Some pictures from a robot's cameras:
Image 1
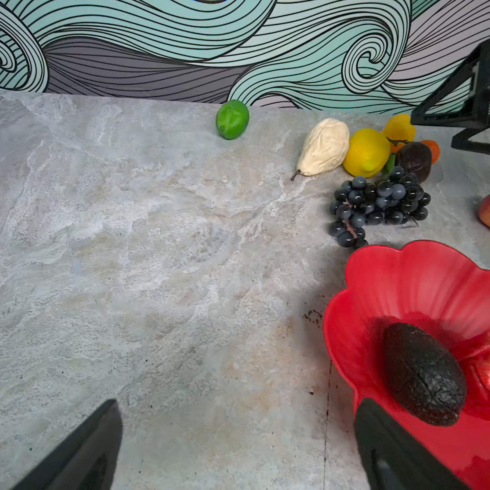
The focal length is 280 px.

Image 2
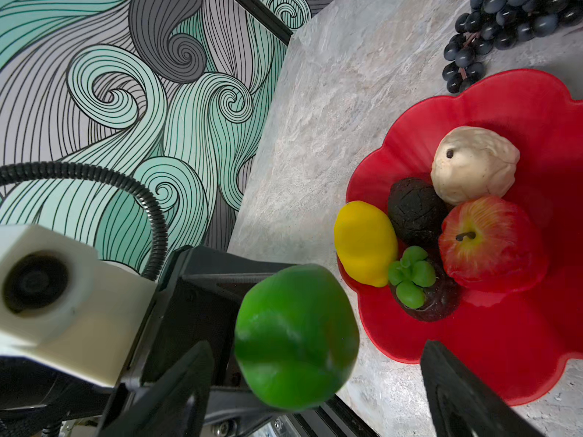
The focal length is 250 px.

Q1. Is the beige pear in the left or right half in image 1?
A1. right

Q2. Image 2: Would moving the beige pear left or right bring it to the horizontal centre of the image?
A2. left

